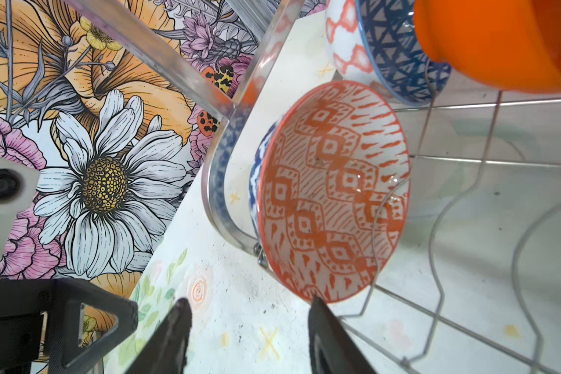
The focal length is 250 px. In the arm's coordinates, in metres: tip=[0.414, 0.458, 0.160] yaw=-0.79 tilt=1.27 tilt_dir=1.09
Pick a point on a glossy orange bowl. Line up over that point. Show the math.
Glossy orange bowl: pixel (510, 7)
Spot straight below the gripper: (386, 343)
Offset right in the image ≈ 0.121 m
Offset up in the image ≈ 0.087 m
Image right, in the arm's axes = (cos(yaw), sin(yaw)) = (cos(-0.79), sin(-0.79)) = (0.704, -0.710)
Image up, in the arm's axes = (-sin(yaw), cos(yaw)) = (0.710, 0.704)
Move = offset right × image right + offset up × image up = 0.121 × (0.704, -0.710) + 0.087 × (0.710, 0.704) = (0.147, -0.025) m
Target = tip + move = (0.414, 0.458) + (0.147, -0.025) = (0.561, 0.433) m
Length of the move = √(0.147² + (-0.025)²) = 0.149 m
Already lined up (within 0.02 m)? 0.149 ≥ 0.02, so no
